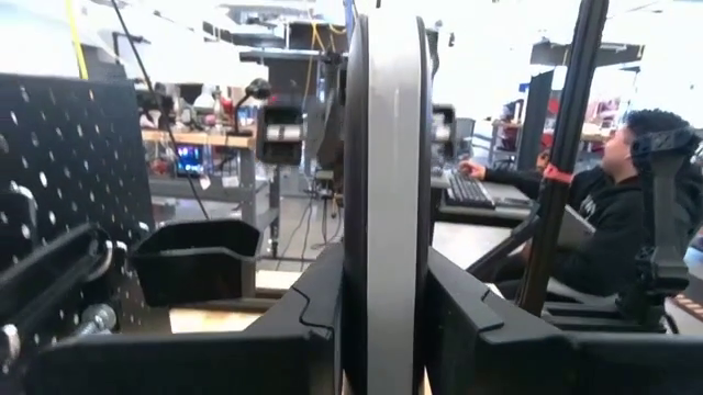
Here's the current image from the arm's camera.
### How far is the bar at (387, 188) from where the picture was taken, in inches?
2.9

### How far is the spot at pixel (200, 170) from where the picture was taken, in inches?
87.9

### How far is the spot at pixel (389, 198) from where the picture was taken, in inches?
2.9

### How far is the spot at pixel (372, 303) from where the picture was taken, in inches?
2.9

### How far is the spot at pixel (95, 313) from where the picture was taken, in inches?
9.4

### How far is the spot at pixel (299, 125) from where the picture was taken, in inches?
13.3

